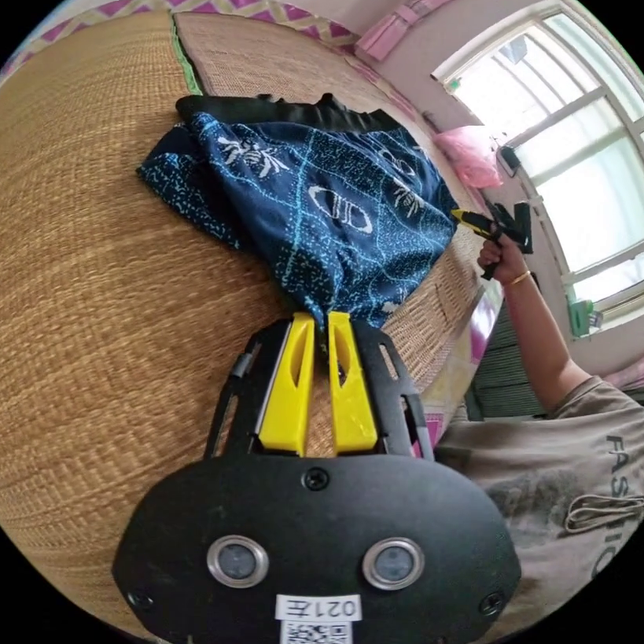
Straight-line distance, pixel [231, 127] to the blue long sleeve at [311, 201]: 12.7 centimeters.
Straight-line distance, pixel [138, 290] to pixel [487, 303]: 63.9 centimeters.
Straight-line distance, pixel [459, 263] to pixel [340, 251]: 34.7 centimeters.
